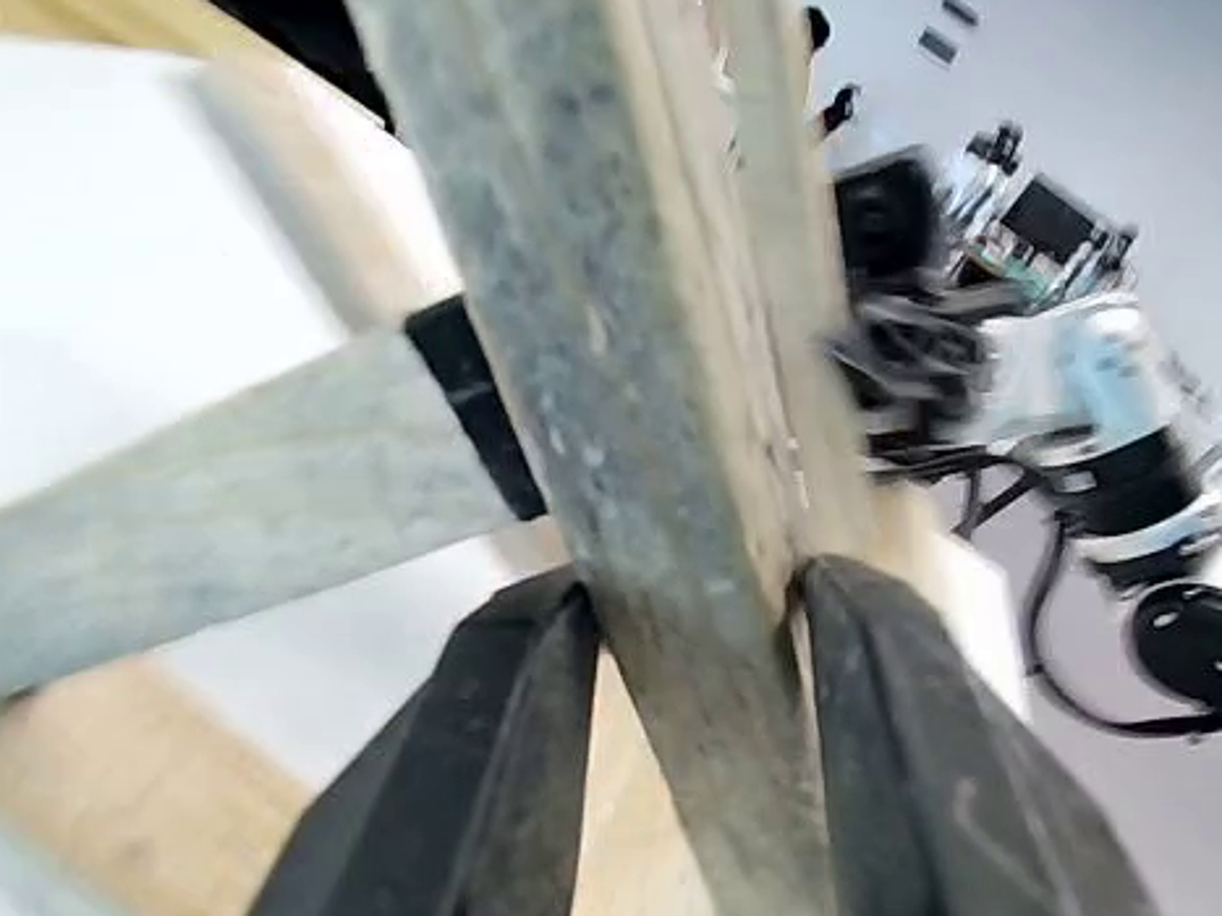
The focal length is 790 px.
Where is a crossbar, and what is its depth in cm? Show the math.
Position in the image: (187, 511)
Edges: (141, 440), (206, 625)
Apparent span = √((206 − 141)² + (625 − 440)²) = 196 px
Actual span ≈ 3.0 cm
Depth = focal length × actual span ÷ apparent span = 790 × 3.0 ÷ 196 = 12.1 cm
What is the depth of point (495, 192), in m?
0.07
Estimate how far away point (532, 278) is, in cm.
7.5
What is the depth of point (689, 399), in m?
0.08
